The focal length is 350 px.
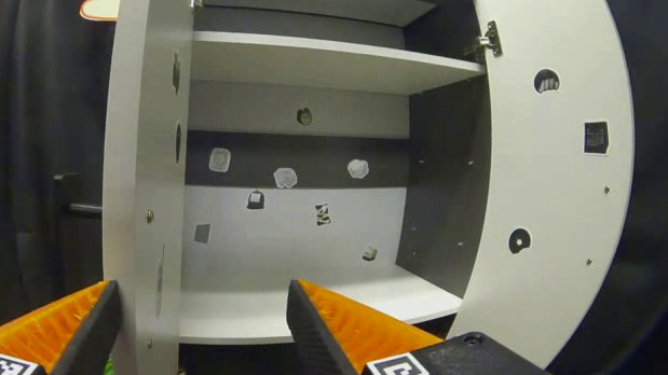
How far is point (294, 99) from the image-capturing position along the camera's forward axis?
0.695m

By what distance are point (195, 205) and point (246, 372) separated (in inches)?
16.58

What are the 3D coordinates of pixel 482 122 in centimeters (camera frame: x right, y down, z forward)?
(28.0, -11.5, 58.0)

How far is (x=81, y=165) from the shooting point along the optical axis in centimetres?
62.8

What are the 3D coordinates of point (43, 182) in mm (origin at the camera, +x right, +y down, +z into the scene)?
(-663, 14, 597)

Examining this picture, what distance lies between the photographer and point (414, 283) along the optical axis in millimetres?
718

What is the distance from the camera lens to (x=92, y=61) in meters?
0.587

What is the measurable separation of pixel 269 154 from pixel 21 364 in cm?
66.2

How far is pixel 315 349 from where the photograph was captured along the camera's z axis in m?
0.118

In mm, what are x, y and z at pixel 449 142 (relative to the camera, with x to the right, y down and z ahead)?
(240, -90, 675)

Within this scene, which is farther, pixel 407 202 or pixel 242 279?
pixel 407 202

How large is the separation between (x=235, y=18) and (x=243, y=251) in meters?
0.587

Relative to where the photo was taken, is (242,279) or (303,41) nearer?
(303,41)

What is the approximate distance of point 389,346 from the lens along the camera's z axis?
0.364 feet

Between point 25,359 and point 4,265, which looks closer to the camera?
point 25,359

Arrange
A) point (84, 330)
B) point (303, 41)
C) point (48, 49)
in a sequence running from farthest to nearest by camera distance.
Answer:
point (48, 49) > point (303, 41) > point (84, 330)

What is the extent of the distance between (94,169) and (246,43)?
1.688ft

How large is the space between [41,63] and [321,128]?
0.689 m

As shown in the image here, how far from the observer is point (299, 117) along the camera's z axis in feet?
2.317

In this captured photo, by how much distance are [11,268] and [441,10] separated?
1232 millimetres

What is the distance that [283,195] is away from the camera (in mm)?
724

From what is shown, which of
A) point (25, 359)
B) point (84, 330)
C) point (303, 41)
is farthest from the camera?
point (303, 41)

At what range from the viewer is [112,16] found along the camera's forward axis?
577 mm
